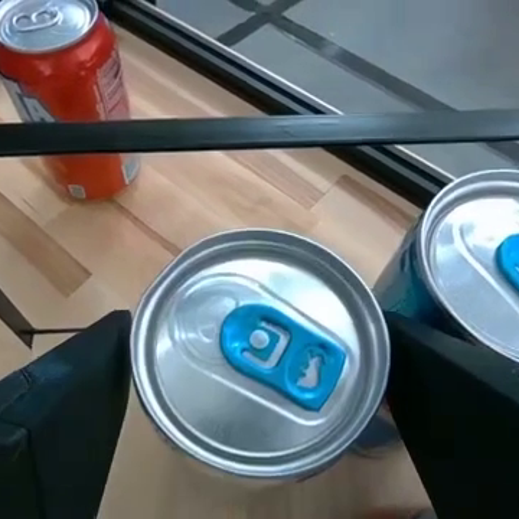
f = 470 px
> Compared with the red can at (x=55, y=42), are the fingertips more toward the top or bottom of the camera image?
bottom
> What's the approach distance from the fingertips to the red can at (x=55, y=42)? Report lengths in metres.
0.159
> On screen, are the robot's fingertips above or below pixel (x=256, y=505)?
above
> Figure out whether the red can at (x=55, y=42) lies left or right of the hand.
left
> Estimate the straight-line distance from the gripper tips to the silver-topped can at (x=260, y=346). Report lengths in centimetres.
1.6
